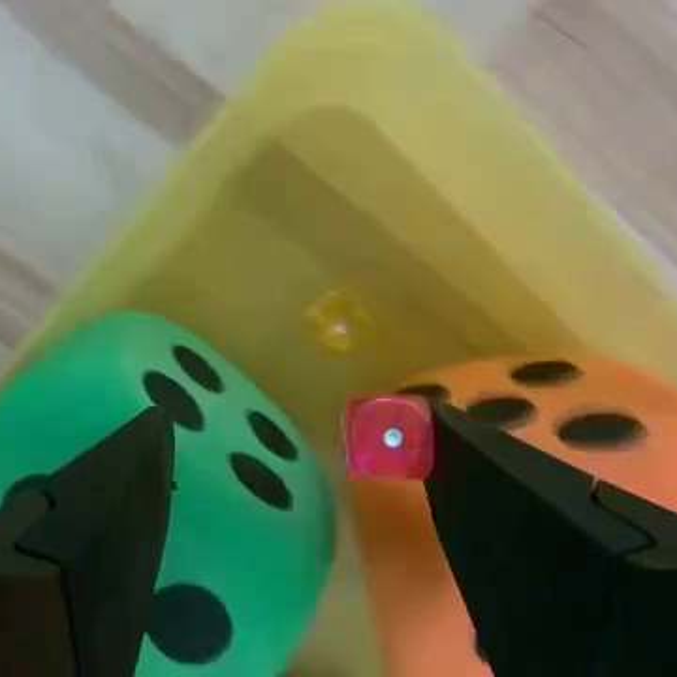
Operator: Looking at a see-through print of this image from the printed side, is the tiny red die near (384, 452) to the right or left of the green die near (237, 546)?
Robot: right
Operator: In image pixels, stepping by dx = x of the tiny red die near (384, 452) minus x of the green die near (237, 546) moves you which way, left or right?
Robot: right
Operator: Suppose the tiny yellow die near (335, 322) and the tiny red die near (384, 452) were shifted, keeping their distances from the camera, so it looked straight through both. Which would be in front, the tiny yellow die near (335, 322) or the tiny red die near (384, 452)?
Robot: the tiny red die
